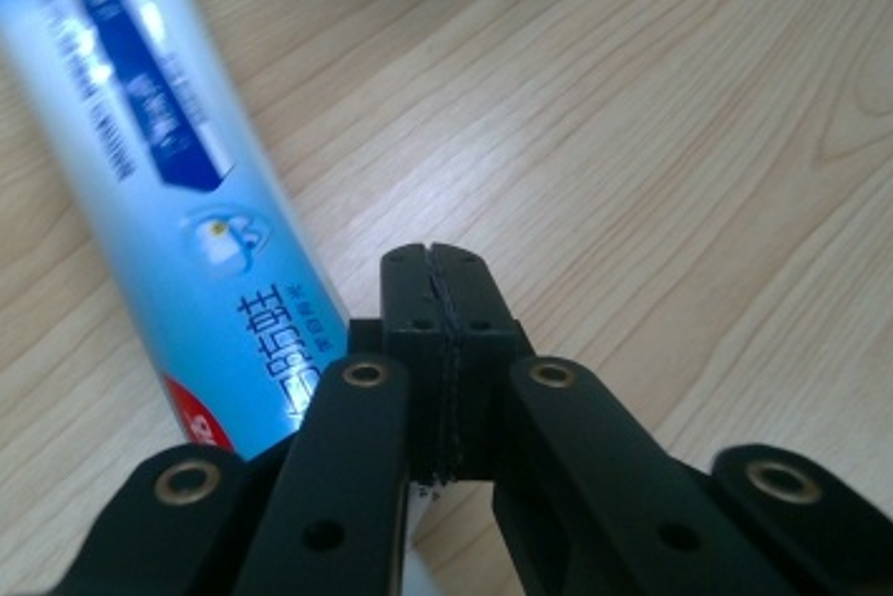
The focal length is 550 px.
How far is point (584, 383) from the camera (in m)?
0.076
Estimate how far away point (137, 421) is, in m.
0.121
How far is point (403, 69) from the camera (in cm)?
16.1
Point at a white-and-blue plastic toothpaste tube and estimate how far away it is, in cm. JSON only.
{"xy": [237, 318], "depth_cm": 10.7}
